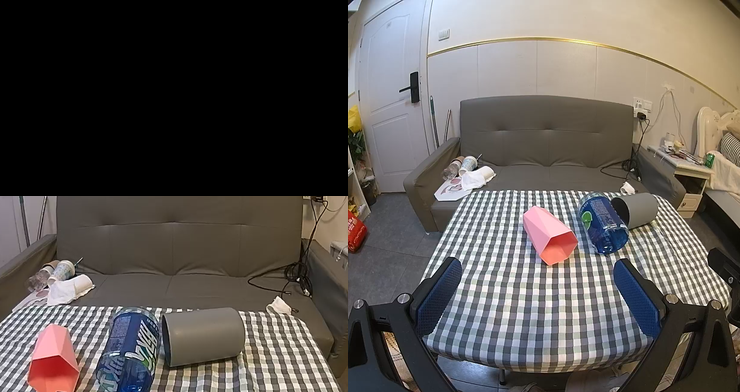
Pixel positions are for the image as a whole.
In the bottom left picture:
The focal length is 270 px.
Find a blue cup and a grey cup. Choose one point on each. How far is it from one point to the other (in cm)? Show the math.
Blue cup: pixel (130, 357), depth ≈ 27.6 cm
Grey cup: pixel (202, 335), depth ≈ 33.5 cm
Difference across the image ≈ 8.0 cm
Depth difference = 33.5 − 27.6 = 5.9 cm
Distance = √(difference across the image² + depth difference²) = √(8.0² + 5.9²) = 9.9 cm
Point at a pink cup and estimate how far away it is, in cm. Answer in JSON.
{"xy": [54, 361], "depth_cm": 28.0}
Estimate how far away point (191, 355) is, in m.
0.336
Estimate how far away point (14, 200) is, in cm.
118.6
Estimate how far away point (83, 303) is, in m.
0.946
